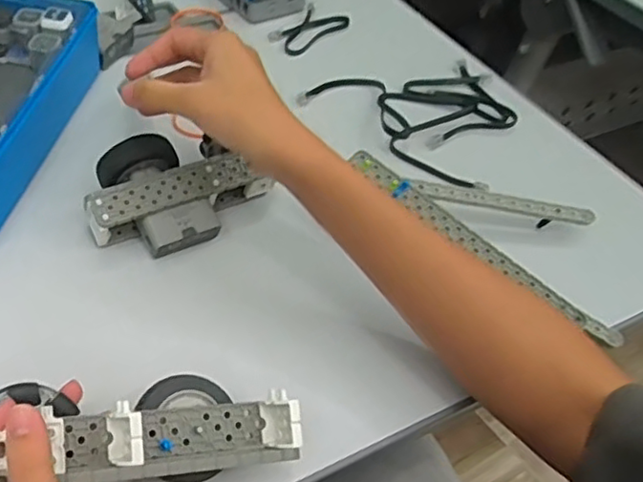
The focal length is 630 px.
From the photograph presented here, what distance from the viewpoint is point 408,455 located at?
21.27 inches

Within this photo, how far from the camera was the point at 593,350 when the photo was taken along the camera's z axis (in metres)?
0.391

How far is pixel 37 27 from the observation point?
0.517 m

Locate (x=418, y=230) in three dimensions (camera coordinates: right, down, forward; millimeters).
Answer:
(53, -5, 396)

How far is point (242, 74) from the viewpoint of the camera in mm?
400

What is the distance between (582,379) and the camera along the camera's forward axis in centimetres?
38.5

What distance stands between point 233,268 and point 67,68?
0.224 m

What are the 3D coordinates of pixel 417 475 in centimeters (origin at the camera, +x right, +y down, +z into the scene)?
(7.5, 19.5, 53.3)

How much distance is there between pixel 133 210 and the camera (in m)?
0.441

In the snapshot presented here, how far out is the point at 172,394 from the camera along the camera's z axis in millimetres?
347

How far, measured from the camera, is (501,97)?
690mm

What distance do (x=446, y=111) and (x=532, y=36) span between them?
494 mm

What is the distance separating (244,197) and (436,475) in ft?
0.929

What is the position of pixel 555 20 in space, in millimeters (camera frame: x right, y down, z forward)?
(316, -309, 1012)

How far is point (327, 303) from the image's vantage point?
1.517 feet

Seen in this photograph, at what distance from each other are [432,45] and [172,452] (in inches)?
22.32

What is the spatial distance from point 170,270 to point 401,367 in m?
0.178

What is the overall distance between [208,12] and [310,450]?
522 millimetres
